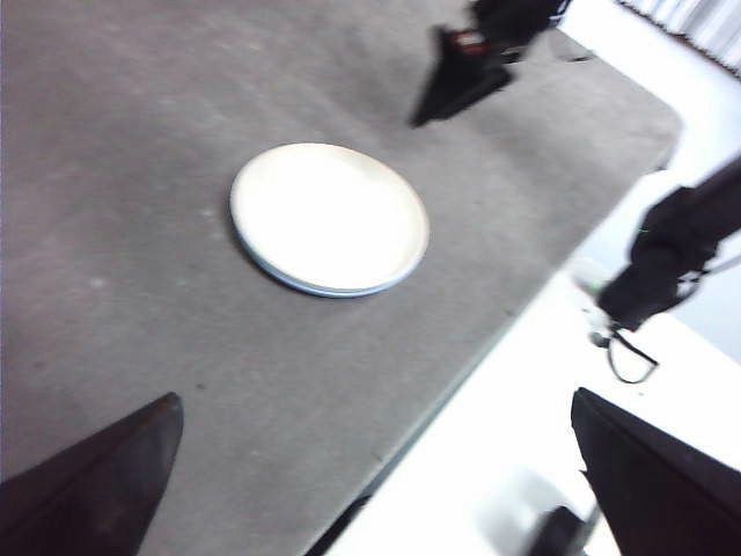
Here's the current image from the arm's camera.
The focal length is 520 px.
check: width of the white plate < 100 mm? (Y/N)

N.

